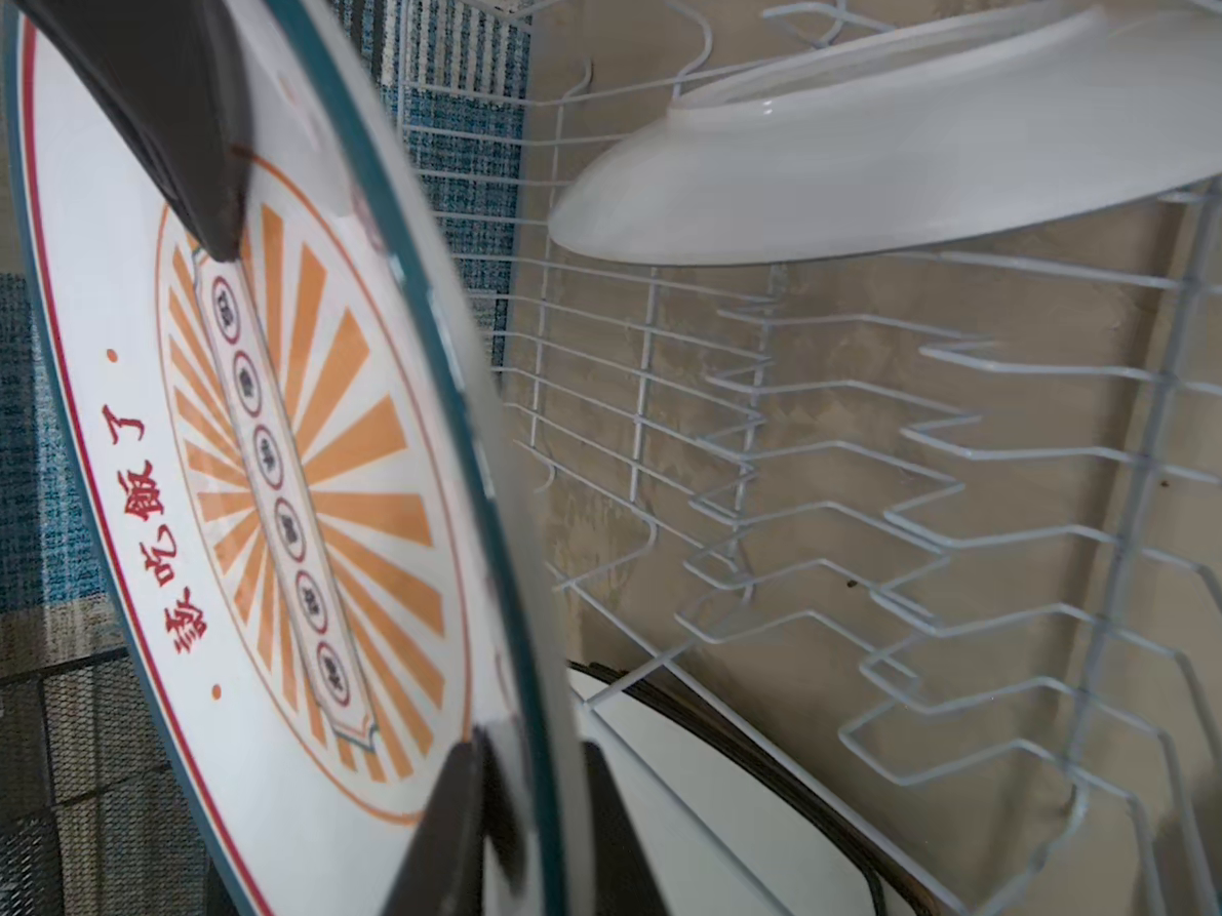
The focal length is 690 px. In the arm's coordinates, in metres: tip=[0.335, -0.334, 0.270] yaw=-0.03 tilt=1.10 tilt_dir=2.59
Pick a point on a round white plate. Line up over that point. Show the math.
Round white plate: at (1034, 113)
Where the gripper would land: (1184, 547)
Offset right in the picture ≈ 0.016 m (measured in the arm's xy plane; from this camera angle, the point appears left of the landing spot)
Offset up in the picture ≈ 0.101 m
Picture right, in the arm's axes = (cos(yaw), sin(yaw)) = (cos(-0.03), sin(-0.03)) = (1.000, -0.030)
Picture up, in the arm's axes = (-sin(yaw), cos(yaw)) = (0.030, 1.000)
Move = offset right * picture right + offset up * picture up = 0.016 * (1.000, -0.030) + 0.101 * (0.030, 1.000) = (0.019, 0.101) m
New position = tip + move = (0.335, -0.334) + (0.019, 0.101) = (0.354, -0.233) m
Distance to move = sqrt(0.019^2 + 0.101^2) = 0.103 m
Lined up already (within 0.02 m)? 0.103 >= 0.02, so no
